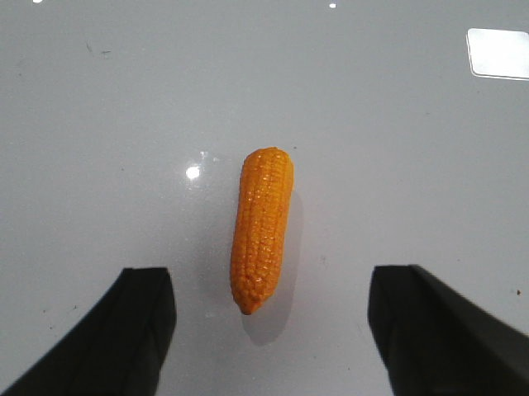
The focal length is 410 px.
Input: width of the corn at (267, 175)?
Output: ~3.7 cm.
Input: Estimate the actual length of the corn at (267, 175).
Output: ~13.2 cm.
